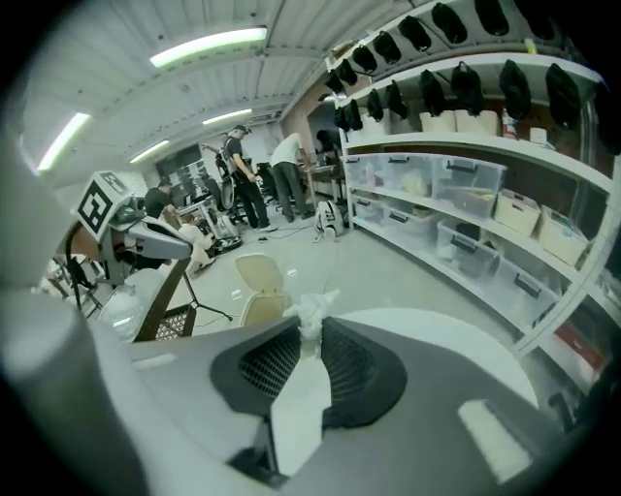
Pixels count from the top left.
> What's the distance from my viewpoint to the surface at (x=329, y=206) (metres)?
1.643 m
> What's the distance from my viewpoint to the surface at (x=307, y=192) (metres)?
2.777 m
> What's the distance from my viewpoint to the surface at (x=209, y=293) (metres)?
1.303 m
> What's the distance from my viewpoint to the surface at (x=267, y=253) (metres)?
1.747 m
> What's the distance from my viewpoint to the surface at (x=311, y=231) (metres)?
2.033 m
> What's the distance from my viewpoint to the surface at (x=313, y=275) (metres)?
1.290 m
